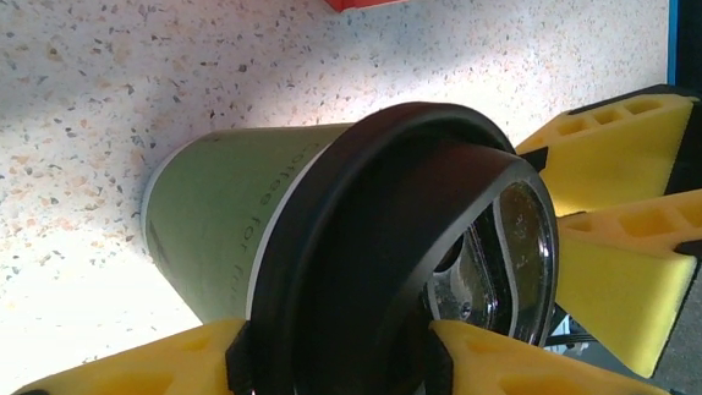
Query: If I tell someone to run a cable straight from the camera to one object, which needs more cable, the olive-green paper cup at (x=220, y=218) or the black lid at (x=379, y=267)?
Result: the olive-green paper cup
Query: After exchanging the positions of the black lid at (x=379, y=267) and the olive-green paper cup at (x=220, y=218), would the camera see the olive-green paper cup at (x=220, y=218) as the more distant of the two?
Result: no
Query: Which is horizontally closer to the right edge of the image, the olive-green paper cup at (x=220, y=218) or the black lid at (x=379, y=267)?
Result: the black lid
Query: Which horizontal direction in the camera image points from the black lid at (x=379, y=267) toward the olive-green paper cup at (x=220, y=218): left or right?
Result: left
